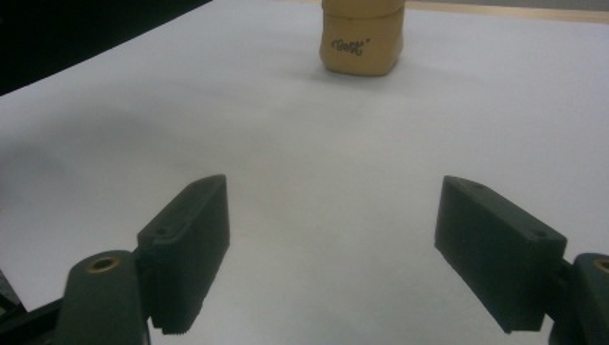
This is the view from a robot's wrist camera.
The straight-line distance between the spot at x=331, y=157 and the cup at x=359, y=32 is thirteen centimetres.
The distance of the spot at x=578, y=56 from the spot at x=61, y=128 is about fifty-one centimetres.
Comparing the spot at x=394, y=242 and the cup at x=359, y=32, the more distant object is the cup at x=359, y=32.
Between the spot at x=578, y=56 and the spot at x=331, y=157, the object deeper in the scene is the spot at x=578, y=56.
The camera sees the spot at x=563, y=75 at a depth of twenty-seven centimetres.
